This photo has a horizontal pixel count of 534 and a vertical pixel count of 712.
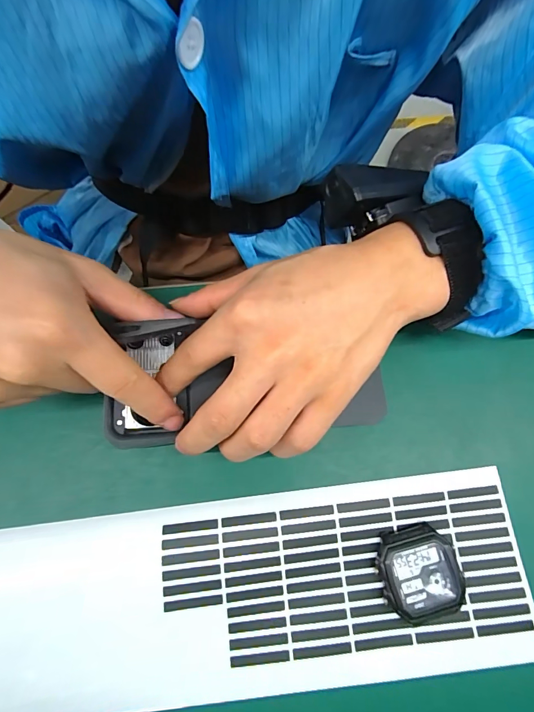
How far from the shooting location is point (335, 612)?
19.0cm

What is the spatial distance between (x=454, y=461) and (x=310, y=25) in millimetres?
240

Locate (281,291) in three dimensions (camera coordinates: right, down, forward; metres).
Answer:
(0.007, -0.030, 0.170)

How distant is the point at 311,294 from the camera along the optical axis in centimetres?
17.2

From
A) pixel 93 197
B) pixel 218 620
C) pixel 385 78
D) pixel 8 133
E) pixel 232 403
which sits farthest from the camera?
pixel 93 197

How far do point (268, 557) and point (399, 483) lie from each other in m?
0.083

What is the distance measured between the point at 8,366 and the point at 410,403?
20.7 cm

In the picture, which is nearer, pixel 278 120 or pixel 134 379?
pixel 134 379

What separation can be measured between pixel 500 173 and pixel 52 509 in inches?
11.98

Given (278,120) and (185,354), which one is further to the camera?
(278,120)

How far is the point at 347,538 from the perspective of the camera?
19.8cm

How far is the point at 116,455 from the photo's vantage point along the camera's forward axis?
0.710 feet

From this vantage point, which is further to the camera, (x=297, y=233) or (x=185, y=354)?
(x=297, y=233)

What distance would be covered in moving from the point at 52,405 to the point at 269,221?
9.88 inches

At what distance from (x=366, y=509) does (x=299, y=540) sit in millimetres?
40

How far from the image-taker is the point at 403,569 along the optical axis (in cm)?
18.7

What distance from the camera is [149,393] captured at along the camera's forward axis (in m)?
0.183

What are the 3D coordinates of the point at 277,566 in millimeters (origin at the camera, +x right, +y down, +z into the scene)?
(6, 112, 194)

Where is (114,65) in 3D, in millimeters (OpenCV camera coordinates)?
(-74, -142, 182)

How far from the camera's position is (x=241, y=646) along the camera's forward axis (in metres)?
0.186

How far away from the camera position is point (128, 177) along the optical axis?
1.009 ft

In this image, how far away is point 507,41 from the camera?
190 millimetres

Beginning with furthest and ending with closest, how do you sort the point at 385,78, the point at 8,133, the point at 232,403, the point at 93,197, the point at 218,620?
the point at 93,197 > the point at 385,78 > the point at 8,133 > the point at 218,620 > the point at 232,403
